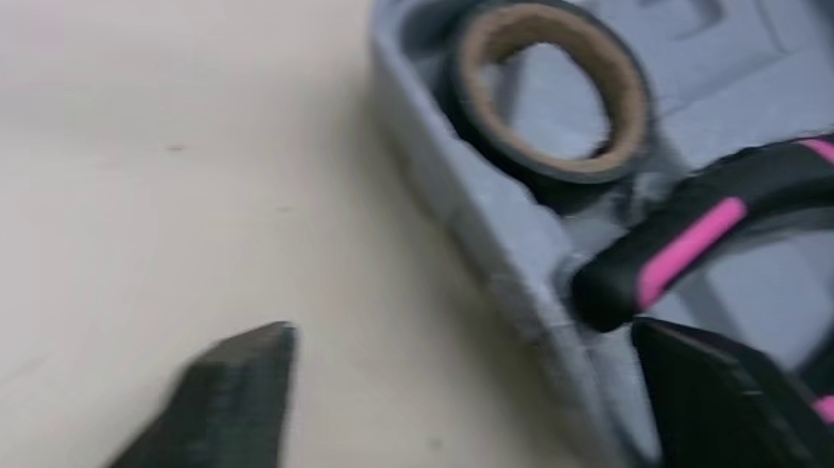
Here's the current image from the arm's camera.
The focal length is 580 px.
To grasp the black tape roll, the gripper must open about 4.1 centimetres.
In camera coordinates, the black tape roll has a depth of 10.6 centimetres.
